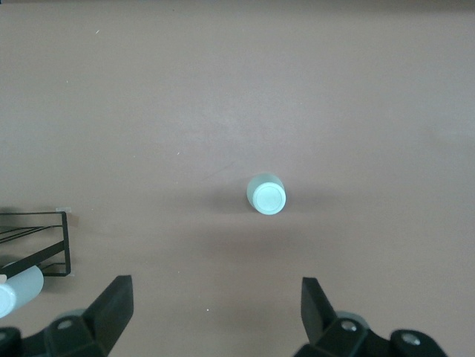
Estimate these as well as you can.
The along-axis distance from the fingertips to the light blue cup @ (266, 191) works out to 32.5 cm.
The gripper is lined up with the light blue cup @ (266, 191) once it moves 5.9 cm right and 0.2 cm up.
